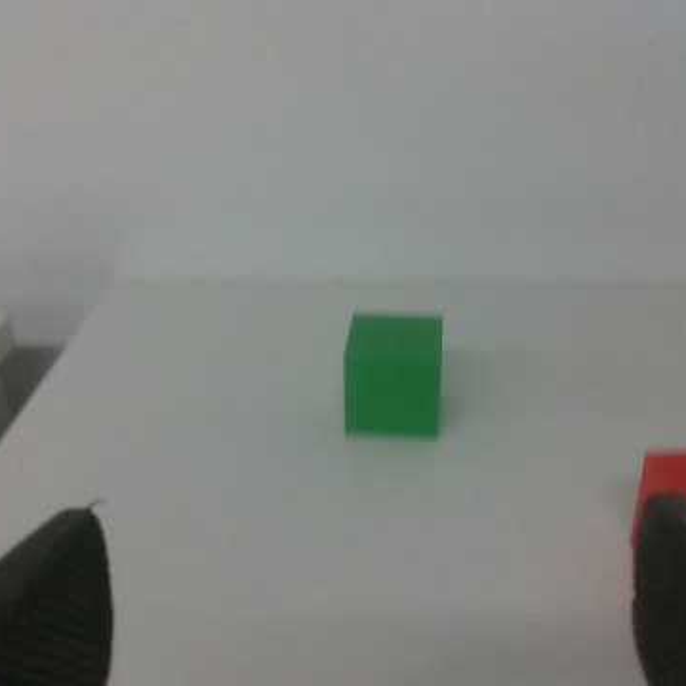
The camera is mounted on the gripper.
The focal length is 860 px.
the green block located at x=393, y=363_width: 1.9 inches
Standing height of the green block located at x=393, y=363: 2.0 inches
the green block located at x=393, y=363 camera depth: 17.8 inches
